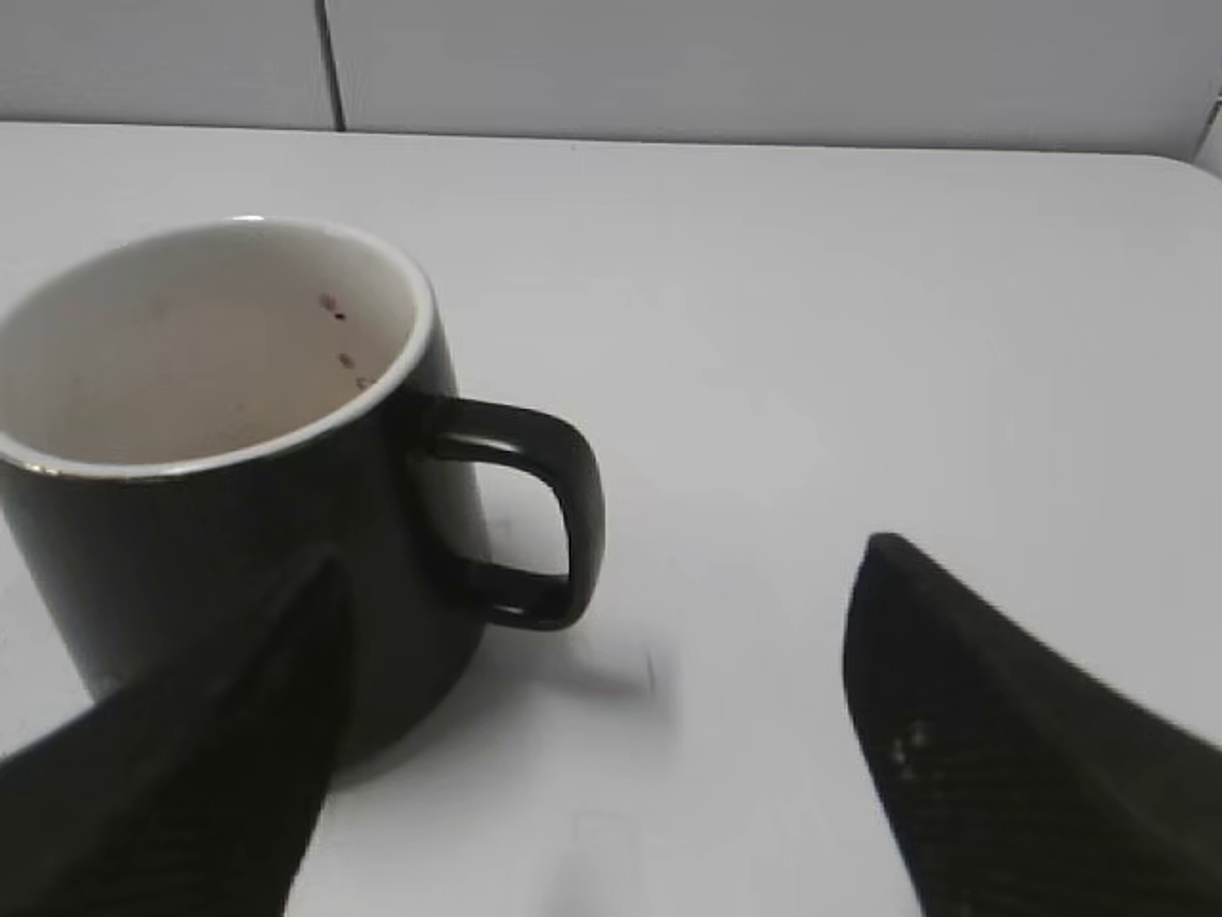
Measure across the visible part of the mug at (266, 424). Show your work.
Real size ~ 11.4 cm
Edges: (171, 232), (415, 721)
Size in pixels = sqrt((415 - 171)**2 + (721 - 232)**2) = 546 px
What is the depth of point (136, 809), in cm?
6.8
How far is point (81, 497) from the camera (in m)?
0.144
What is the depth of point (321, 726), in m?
0.108
